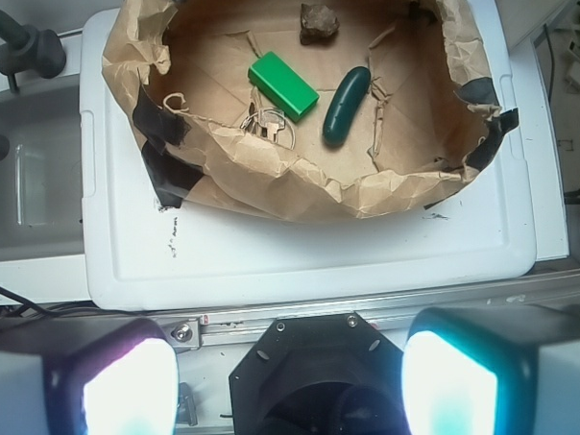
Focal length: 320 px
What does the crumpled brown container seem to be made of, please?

Brown paper

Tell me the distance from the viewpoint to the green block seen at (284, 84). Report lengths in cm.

Close to 31.8cm.

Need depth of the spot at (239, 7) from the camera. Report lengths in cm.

Roughly 33.6cm from the viewpoint.

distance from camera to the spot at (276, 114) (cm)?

Estimated at 32.7cm.

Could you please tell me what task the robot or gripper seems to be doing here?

Possibly picking items from a paper bag

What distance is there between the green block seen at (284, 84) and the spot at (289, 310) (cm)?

Straight line: 23.2cm.

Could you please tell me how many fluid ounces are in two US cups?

Two US cups hold 16 US fluid ounces.

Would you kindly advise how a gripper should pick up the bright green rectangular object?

Grip it gently across its narrower sides, keeping the jaws clear of the items nearby.

